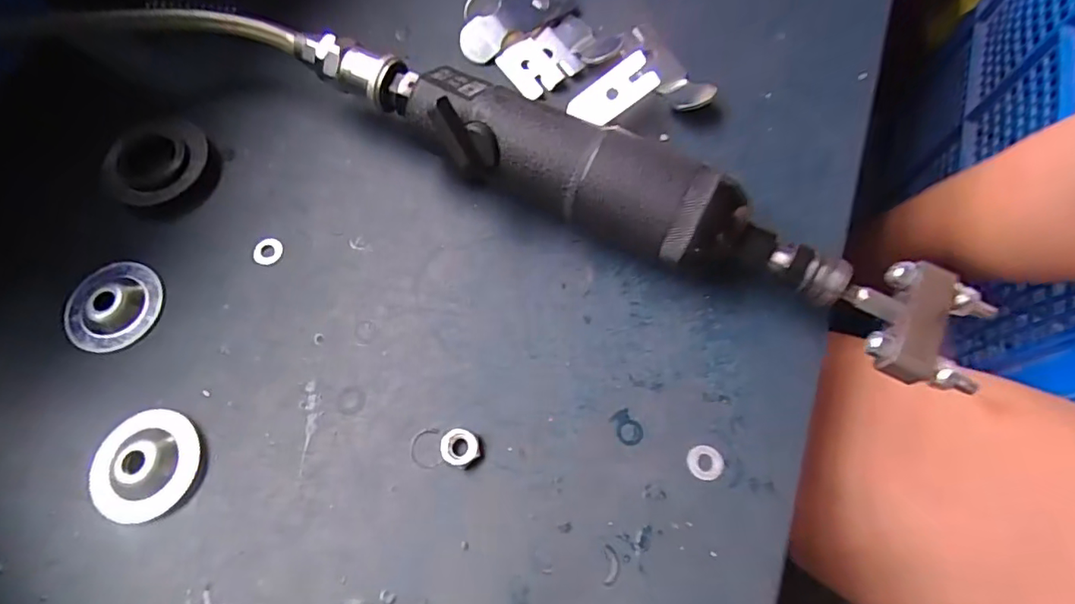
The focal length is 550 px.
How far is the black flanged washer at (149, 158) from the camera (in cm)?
24.7
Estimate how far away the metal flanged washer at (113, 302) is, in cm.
22.4
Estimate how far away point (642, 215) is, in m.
0.197
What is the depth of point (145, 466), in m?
0.196
